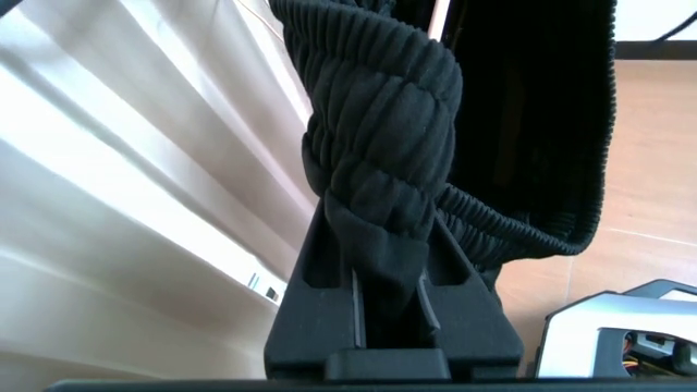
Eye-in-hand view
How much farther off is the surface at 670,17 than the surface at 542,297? 17.7 centimetres
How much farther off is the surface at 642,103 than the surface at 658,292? 51.4 centimetres
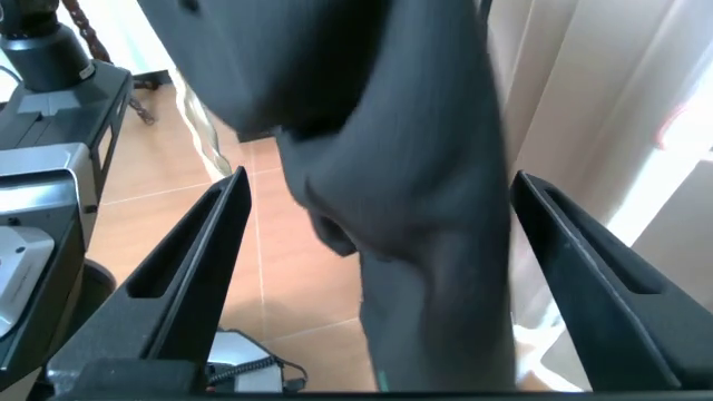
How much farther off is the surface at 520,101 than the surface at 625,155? 21.0 centimetres
